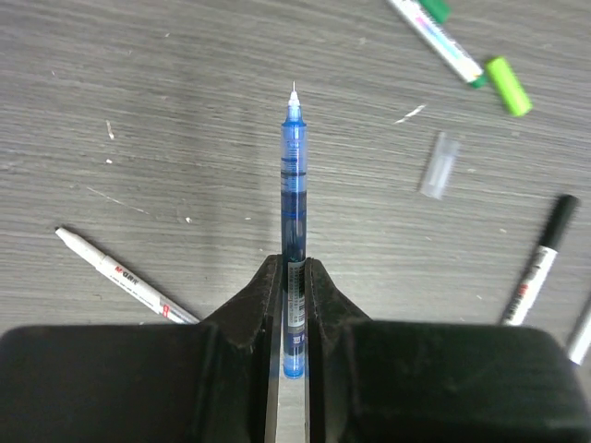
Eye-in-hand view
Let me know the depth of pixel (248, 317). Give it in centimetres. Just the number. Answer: 8.5
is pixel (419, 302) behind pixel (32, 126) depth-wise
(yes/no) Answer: yes
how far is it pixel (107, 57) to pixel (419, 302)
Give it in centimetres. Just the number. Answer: 25.4
